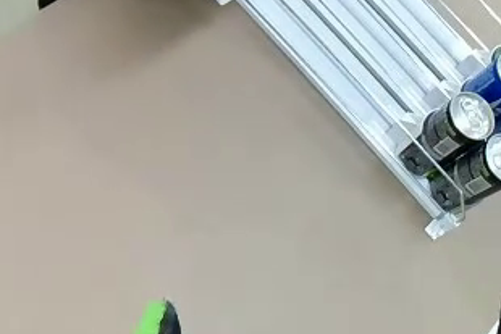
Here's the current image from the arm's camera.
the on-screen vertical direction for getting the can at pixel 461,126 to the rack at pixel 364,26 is up
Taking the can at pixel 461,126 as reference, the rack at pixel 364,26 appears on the left side in the photo.
